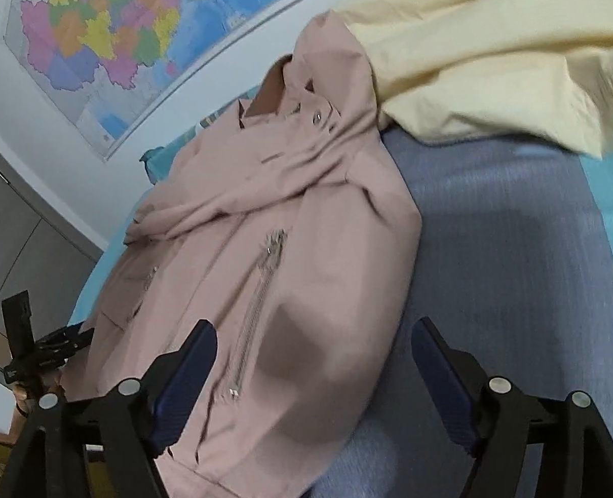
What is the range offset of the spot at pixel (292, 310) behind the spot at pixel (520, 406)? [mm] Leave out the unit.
109

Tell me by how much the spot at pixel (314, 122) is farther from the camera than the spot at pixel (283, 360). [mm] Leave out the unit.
112

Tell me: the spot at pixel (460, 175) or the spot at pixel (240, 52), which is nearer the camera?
spot at pixel (460, 175)

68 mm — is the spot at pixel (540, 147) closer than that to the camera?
no

